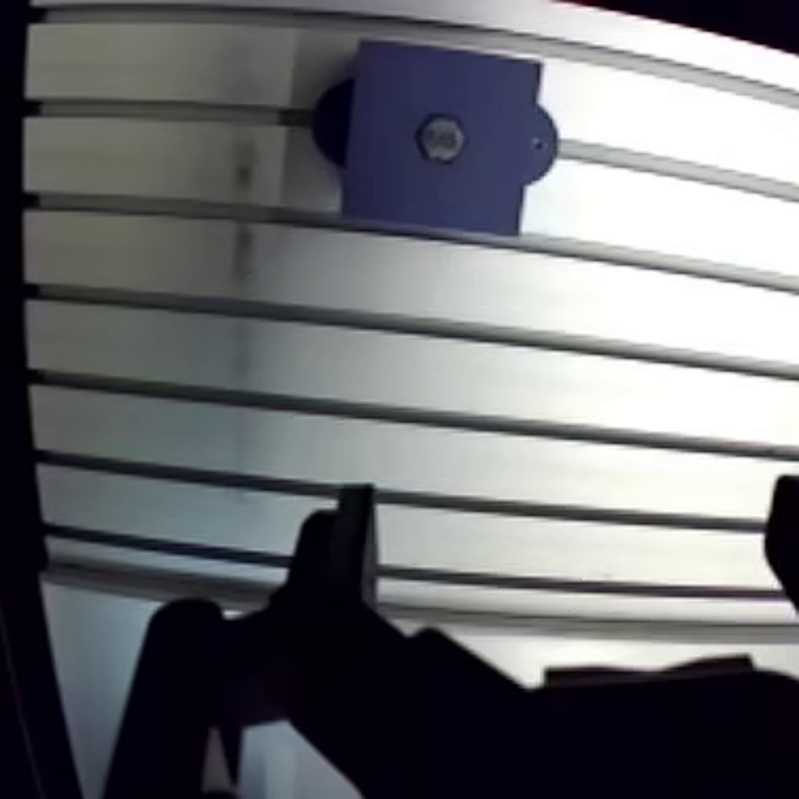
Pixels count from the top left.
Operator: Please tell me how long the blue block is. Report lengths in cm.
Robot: In real life, the blue block is about 11.9 centimetres long.
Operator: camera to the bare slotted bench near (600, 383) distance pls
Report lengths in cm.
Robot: Measured from the camera, the bare slotted bench is 43.3 centimetres away.
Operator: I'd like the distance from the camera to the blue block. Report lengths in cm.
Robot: The z-distance from the camera to the blue block is 32.2 centimetres.
